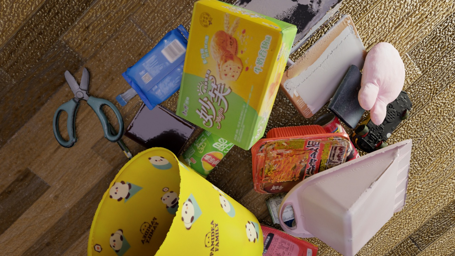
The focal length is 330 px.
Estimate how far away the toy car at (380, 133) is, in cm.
70.5
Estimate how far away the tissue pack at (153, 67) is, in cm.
63.3
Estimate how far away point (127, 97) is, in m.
0.648
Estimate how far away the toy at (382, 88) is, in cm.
63.8
